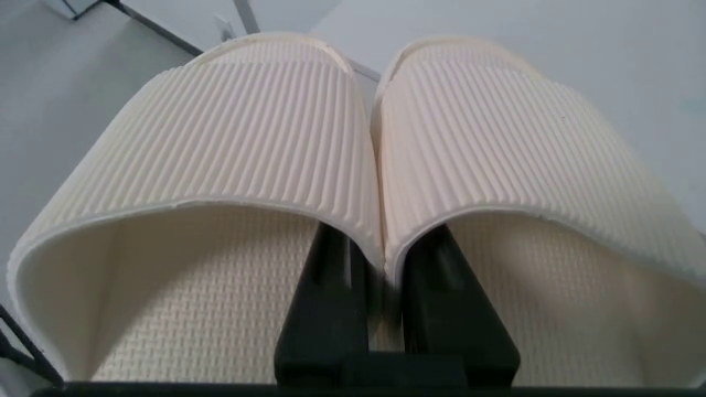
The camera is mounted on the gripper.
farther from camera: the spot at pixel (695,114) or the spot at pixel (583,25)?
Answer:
spot at pixel (583,25)
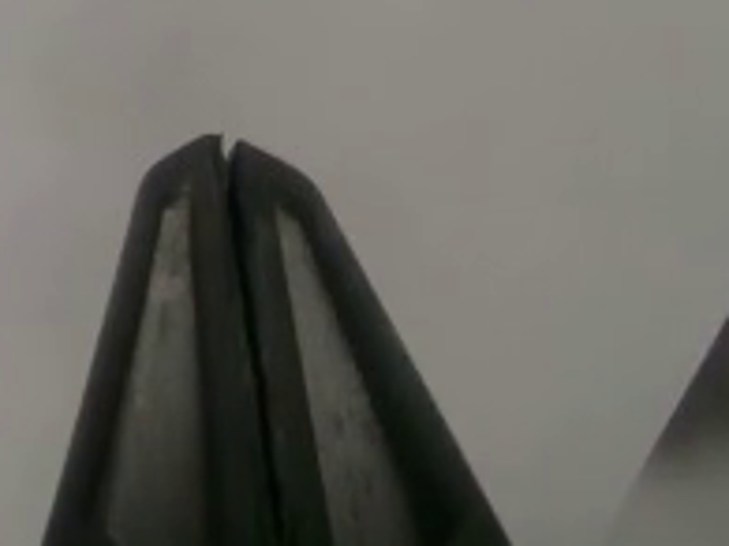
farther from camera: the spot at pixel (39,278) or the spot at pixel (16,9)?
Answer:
spot at pixel (39,278)
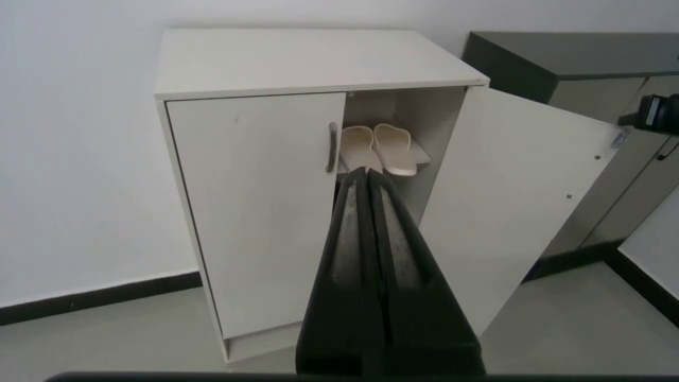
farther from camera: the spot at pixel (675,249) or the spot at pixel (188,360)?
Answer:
spot at pixel (675,249)
